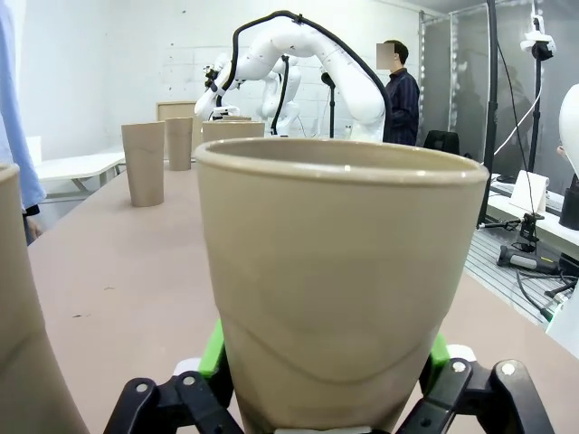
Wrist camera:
Q: Going by depth from the camera, is the surface at <78, 113> the nearer one relative to the surface at <412, 41>?
Options: Yes | No
A: Yes
Q: From where this photo was taken, how far away is the surface at <231, 221>?
Options: 6 centimetres | 12 centimetres | 23 centimetres
A: 6 centimetres
Q: need distance the surface at <96, 234> to the surface at <412, 41>
Options: 709 centimetres | 435 centimetres
A: 435 centimetres
Q: Can you estimate how far the surface at <231, 221> is from the surface at <367, 132>?
Options: 51 centimetres | 182 centimetres | 97 centimetres | 27 centimetres
A: 97 centimetres
Q: Work out how far the surface at <403, 320> is from the camera's viewpoint.
Options: 7 centimetres | 3 centimetres | 13 centimetres
A: 7 centimetres
Q: Give me the depth of the surface at <57, 104>.
Options: 374 centimetres | 92 centimetres | 186 centimetres
A: 186 centimetres
